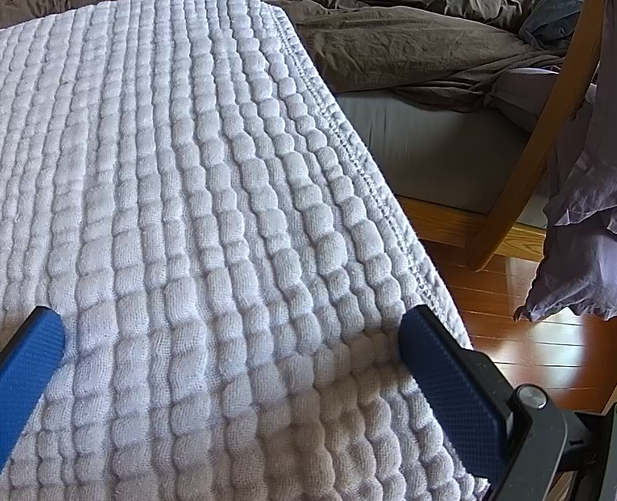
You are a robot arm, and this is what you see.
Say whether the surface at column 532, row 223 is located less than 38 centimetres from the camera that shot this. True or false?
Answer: false
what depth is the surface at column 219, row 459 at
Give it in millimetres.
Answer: About 93 millimetres from the camera.
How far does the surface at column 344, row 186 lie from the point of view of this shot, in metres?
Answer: It's about 0.140 metres away.
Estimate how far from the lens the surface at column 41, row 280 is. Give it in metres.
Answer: Close to 0.106 metres.
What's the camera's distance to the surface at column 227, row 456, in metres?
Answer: About 0.094 metres from the camera.
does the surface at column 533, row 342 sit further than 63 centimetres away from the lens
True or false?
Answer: true
